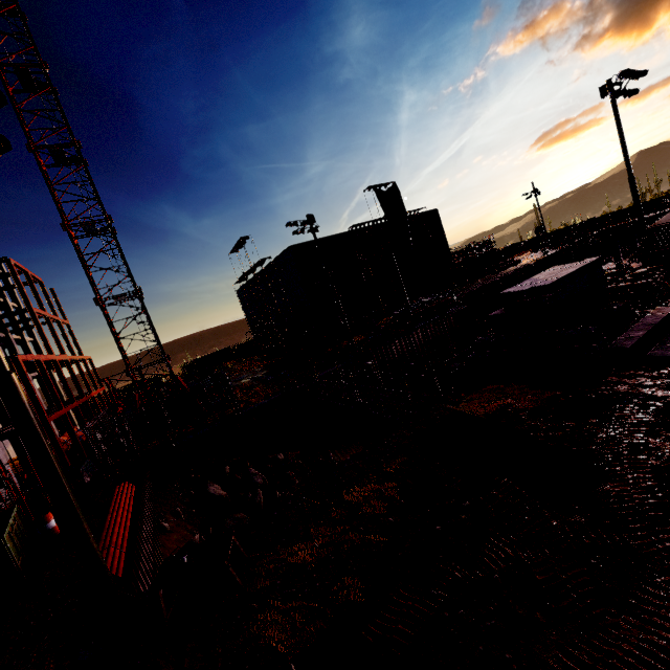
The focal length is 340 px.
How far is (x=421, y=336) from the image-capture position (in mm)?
28203

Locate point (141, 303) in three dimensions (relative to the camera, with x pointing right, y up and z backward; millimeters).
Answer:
(-13216, 2185, -22922)

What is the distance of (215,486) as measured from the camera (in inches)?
683

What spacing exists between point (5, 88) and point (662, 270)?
3712cm

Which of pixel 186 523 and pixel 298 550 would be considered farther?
pixel 186 523

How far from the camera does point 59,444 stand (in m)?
19.7

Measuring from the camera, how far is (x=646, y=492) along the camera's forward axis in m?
5.91

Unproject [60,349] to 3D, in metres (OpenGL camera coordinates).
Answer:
(-24.26, -1.25, -29.58)

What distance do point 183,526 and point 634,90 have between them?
33.2 meters

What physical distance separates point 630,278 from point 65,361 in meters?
40.2

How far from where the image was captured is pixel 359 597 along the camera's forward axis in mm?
5863

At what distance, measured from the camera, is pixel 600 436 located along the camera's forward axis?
780cm

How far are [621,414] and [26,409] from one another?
1320 centimetres

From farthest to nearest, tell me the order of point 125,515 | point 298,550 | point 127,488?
point 127,488 > point 125,515 > point 298,550

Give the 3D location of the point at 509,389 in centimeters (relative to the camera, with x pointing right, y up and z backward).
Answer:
(598, -189, -1150)

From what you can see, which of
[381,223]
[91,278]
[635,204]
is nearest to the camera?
[635,204]

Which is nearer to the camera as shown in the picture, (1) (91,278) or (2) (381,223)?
(1) (91,278)

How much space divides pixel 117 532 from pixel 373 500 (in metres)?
7.89

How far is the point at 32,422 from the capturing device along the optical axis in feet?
21.5

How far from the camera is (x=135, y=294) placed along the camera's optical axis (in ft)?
75.9

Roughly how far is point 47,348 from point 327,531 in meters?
28.9

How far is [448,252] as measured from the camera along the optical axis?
48.5 m
